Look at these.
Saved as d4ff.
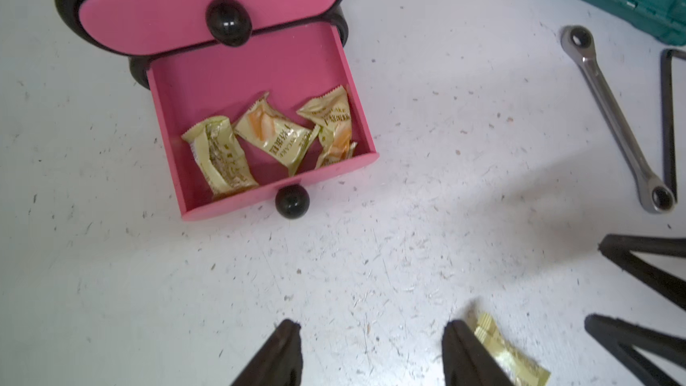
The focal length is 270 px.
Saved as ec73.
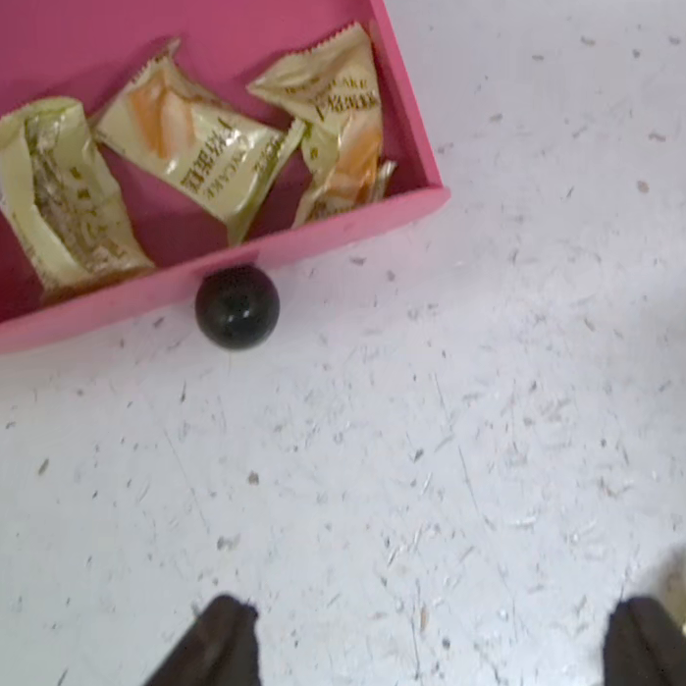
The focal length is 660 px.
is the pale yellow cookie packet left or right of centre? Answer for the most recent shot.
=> Left.
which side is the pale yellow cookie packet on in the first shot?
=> Left.
